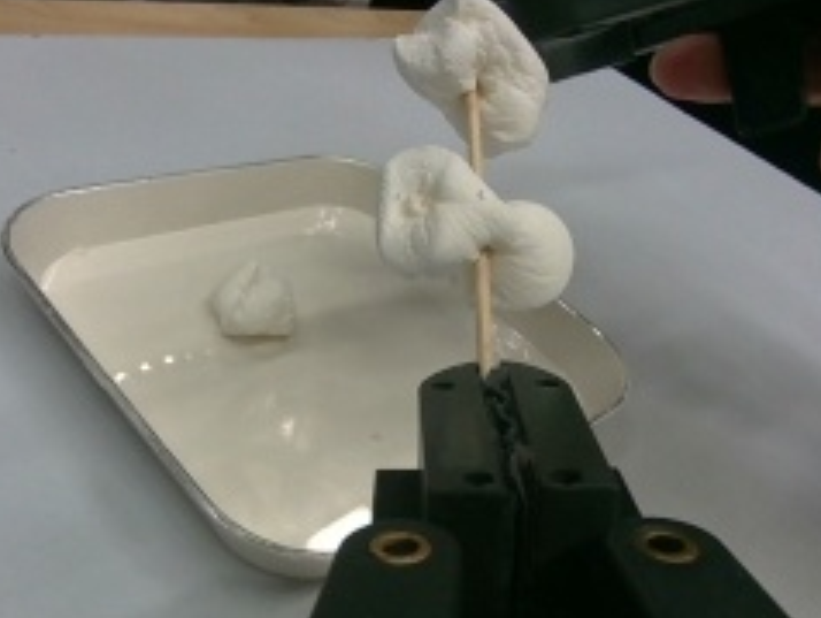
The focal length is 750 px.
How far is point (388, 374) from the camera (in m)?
0.232
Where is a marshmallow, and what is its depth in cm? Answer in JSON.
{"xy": [463, 50], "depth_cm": 13.8}
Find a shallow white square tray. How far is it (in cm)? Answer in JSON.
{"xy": [274, 419], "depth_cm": 20.5}
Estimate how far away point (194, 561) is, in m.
0.170
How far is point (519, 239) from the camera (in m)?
0.134
